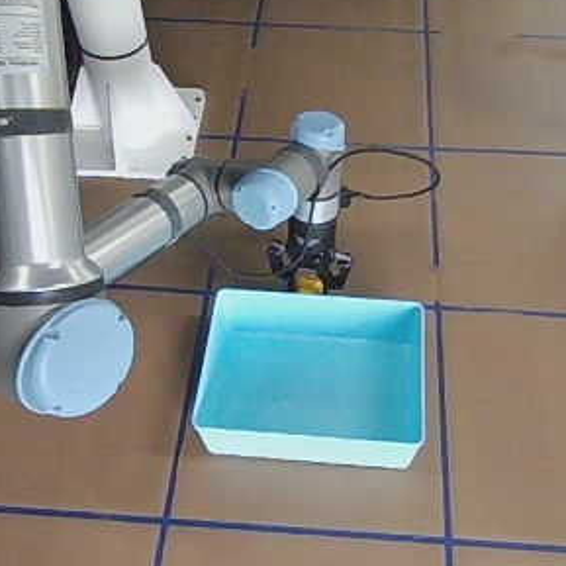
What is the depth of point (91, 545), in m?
1.005
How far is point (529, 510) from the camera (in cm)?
103.1
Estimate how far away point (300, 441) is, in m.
1.014
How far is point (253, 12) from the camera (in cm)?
173.8
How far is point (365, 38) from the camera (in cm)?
169.1
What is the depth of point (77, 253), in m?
0.678
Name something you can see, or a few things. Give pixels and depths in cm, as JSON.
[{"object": "turquoise plastic bin", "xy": [322, 378], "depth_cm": 114.9}]
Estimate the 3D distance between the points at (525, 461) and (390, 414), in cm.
21.1
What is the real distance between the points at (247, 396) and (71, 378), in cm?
48.8
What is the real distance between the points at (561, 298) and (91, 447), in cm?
81.5
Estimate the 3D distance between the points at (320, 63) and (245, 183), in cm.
81.6
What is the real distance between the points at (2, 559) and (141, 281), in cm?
50.0
